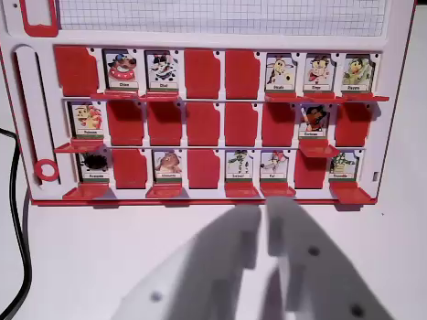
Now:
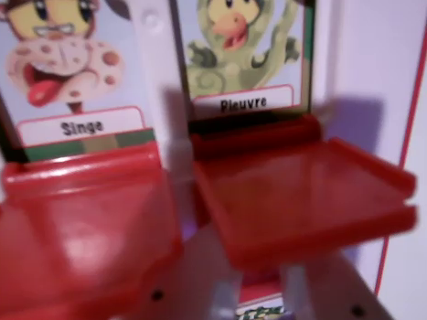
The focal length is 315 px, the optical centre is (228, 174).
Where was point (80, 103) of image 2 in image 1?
[317, 82]
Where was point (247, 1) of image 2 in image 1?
[359, 64]
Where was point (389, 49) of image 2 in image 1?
[391, 78]
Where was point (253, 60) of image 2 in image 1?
[358, 77]
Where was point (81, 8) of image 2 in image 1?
[325, 63]
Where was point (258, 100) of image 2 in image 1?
[357, 87]
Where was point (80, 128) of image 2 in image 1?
[316, 87]
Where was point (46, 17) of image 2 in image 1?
[318, 64]
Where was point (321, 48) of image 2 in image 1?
[375, 76]
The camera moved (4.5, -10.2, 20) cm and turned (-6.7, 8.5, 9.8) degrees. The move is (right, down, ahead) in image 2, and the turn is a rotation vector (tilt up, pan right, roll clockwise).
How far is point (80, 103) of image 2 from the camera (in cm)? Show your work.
Match in image 1: (317, 82)
Lens distortion: small
With the camera's turn undone = (317, 82) rotated by (6.7, -8.5, -9.8) degrees = (251, 33)
Disparity in x = 251 − 80 = 171 px
Pixels from centre = 251 − 228 = 23 px
Depth = (focal length × move right − pixels from centre × move ahead) / disparity = (315 × 4.5 − 23 × 20) / 171 = (1417.5 − 460) / 171 = 957.5 / 171 = 5.6 cm
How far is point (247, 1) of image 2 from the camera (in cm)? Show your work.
Match in image 1: (359, 64)
Lens distortion: small
With the camera's turn undone = (359, 64) rotated by (6.7, -8.5, -9.8) degrees = (289, 10)
Disparity in x = 289 − 247 = 42 px
Pixels from centre = 289 − 228 = 61 px
Depth = (focal length × move right − pixels from centre × move ahead) / disparity = (315 × 4.5 − 61 × 20) / 42 = (1417.5 − 1220) / 42 = 197.5 / 42 = 4.7 cm
